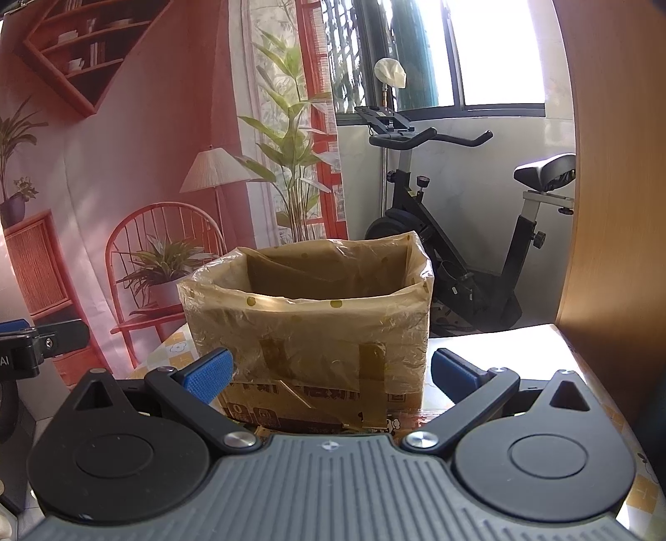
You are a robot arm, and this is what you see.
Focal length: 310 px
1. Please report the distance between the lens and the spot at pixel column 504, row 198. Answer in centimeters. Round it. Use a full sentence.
The estimated depth of the spot at pixel column 504, row 198 from the camera is 110 centimeters.
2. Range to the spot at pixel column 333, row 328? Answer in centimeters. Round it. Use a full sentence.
The spot at pixel column 333, row 328 is at a depth of 30 centimeters.
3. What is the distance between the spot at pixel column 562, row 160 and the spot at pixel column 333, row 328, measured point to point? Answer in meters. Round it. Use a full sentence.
Taking depth into account, the spot at pixel column 562, row 160 and the spot at pixel column 333, row 328 are 0.75 meters apart.
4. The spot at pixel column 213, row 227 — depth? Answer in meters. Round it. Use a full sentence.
From the lens, the spot at pixel column 213, row 227 is about 0.93 meters away.
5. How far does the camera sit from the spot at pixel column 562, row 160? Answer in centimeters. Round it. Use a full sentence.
Along the camera's viewing axis, the spot at pixel column 562, row 160 is 60 centimeters out.
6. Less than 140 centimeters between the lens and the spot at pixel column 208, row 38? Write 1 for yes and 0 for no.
1
